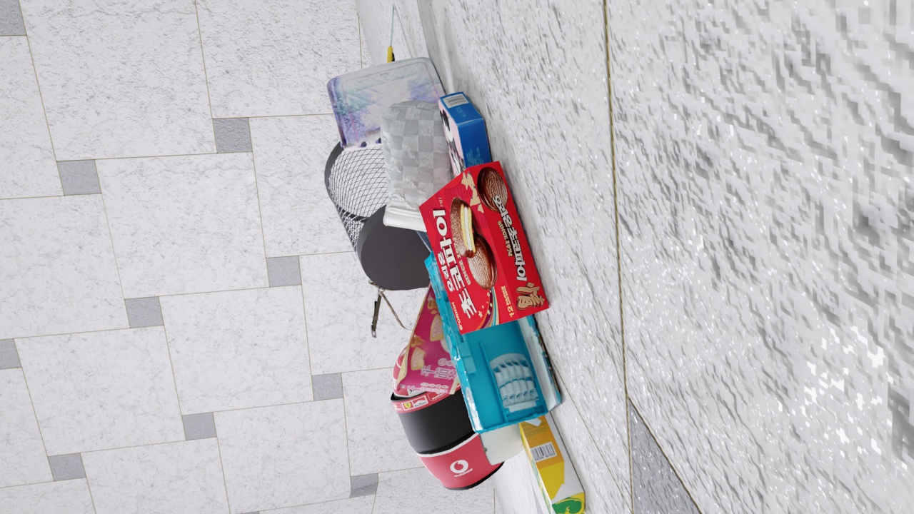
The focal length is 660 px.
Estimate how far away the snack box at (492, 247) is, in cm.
68.6
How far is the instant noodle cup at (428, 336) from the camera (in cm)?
88.7
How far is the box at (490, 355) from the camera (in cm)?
76.7
